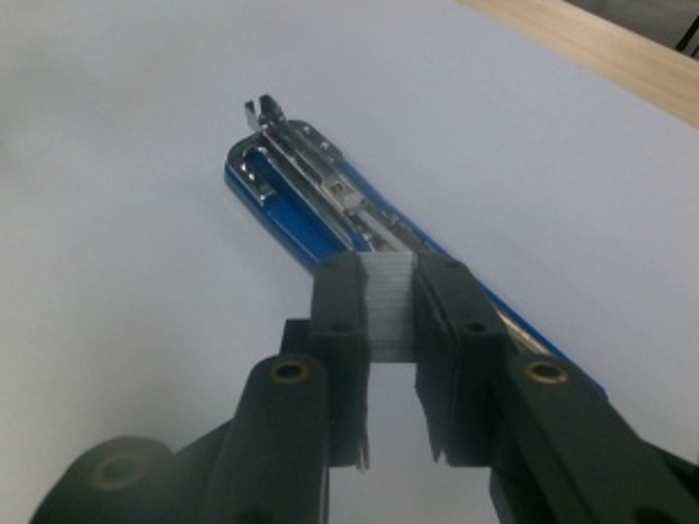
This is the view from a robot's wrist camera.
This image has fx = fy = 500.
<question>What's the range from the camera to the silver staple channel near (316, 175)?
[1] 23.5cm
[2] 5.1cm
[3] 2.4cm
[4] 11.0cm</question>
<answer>[1] 23.5cm</answer>
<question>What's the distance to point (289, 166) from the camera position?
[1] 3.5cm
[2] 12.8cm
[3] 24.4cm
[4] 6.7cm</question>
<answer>[3] 24.4cm</answer>
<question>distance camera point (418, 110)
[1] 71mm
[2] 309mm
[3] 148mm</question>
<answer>[2] 309mm</answer>
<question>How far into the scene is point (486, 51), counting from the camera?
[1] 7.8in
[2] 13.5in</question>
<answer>[2] 13.5in</answer>
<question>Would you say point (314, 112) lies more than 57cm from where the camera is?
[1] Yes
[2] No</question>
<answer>[2] No</answer>
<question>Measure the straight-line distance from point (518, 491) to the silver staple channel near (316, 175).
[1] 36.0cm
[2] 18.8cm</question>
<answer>[2] 18.8cm</answer>
